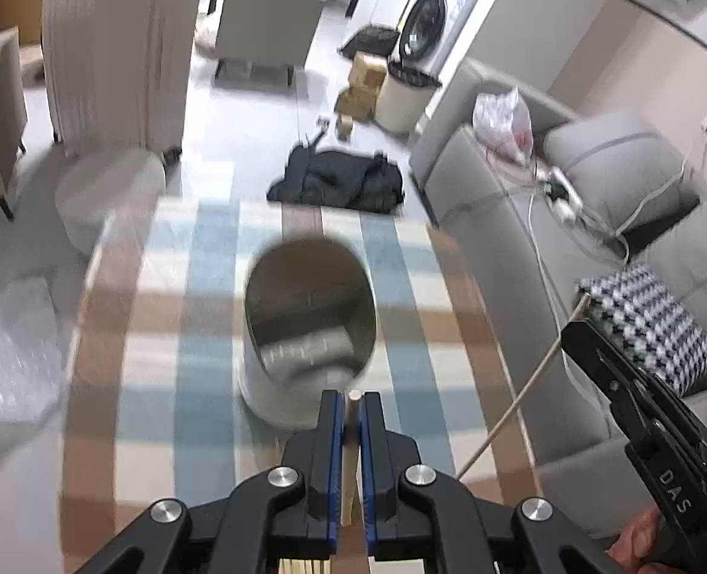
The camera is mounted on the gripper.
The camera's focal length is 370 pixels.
I'd like the distance from the camera to the round stool @ column 105, row 196. Use inches. Leave out the unit. Answer: 26.1
Say which is more distant from the camera: the checked tablecloth @ column 154, row 336 or the houndstooth cushion @ column 652, row 323. Answer: houndstooth cushion
what is distance of the white cylindrical holder @ column 305, row 329 to the camera
Use inches. Leave out the unit. Answer: 12.8
What's the distance from my viewpoint to pixel column 122, row 222 (inches)? Leave out the unit. Answer: 17.7
The black bag @ column 342, row 180 is how far from the camera (inches)? Leave out the unit. Answer: 42.7
How far do you reckon the black bag @ column 342, row 180 is from the round stool @ column 105, row 196 (inches)? Leave out the unit. Answer: 26.1
Measure the checked tablecloth @ column 154, row 336 to pixel column 84, row 83, straight line. Use inches. Leave out the unit. Answer: 28.8
